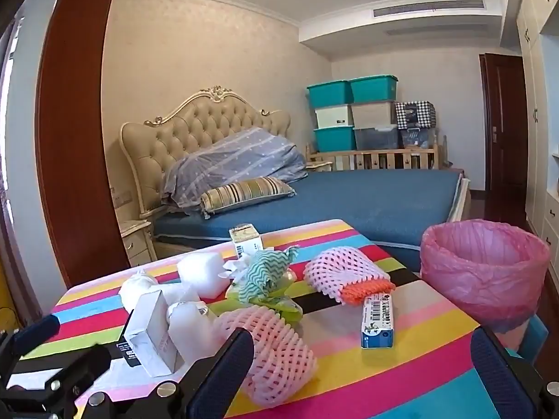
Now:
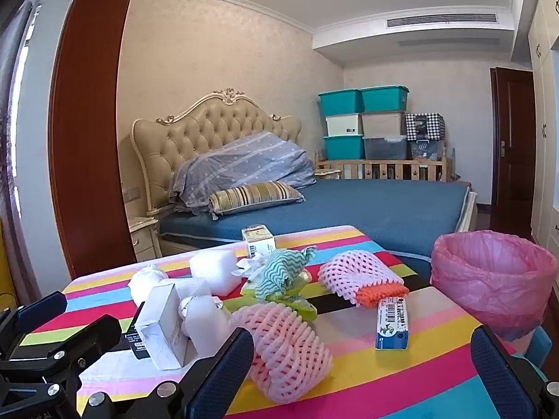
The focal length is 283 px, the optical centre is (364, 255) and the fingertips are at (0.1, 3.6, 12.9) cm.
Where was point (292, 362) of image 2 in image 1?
[273, 367]
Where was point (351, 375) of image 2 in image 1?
[336, 375]
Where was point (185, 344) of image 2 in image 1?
[174, 350]
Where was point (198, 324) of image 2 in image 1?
[182, 332]
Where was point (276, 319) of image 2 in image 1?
[257, 323]
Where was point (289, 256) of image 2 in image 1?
[271, 257]
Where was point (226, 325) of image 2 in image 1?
[209, 332]
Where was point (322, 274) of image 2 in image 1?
[307, 273]
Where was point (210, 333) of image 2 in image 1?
[194, 340]
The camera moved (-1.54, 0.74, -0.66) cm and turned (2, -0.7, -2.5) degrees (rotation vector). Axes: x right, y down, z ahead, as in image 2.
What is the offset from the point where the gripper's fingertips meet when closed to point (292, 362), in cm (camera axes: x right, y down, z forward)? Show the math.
In image 1: (273, 367)
Lens distortion: too large to triangulate
Depth by eye: about 20.9 cm
Right of the camera: about -5.8 cm
Down from the camera: about 8.5 cm
Offset = (right, down, depth) - fingertips = (-5.8, 8.5, 20.9) - (0.1, 3.6, 12.9) = (-5.9, 4.9, 8.0) cm
Between the fingers? no
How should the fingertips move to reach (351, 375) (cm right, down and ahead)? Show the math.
In image 1: (336, 375)
Lens distortion: too large to triangulate
Depth by eye: about 25.9 cm
Right of the camera: about -1.3 cm
Down from the camera: about 11.8 cm
Offset = (right, down, depth) - fingertips = (-1.3, 11.8, 25.9) - (0.1, 3.6, 12.9) = (-1.4, 8.2, 13.0) cm
Between the fingers? no
